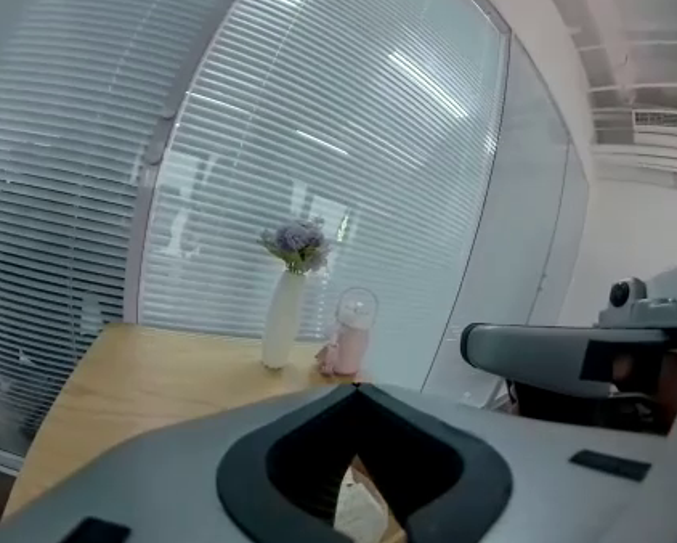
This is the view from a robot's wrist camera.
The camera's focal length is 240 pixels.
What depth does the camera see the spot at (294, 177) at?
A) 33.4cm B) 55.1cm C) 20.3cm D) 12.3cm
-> B) 55.1cm
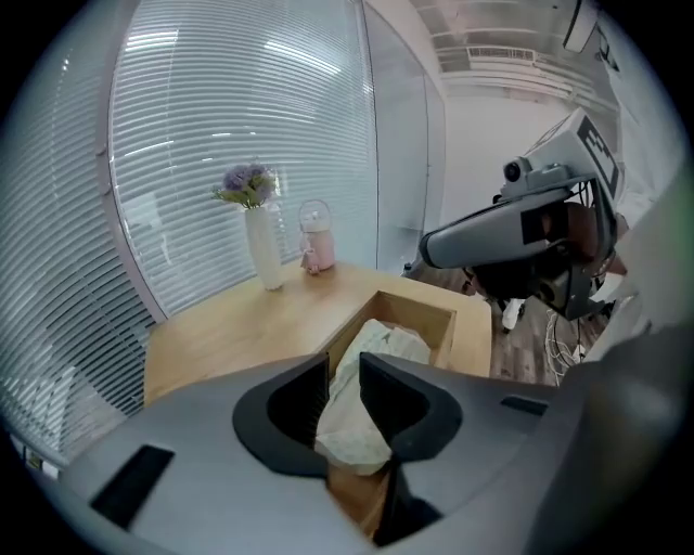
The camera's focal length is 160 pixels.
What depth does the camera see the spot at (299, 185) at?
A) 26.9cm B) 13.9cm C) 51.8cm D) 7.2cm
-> C) 51.8cm
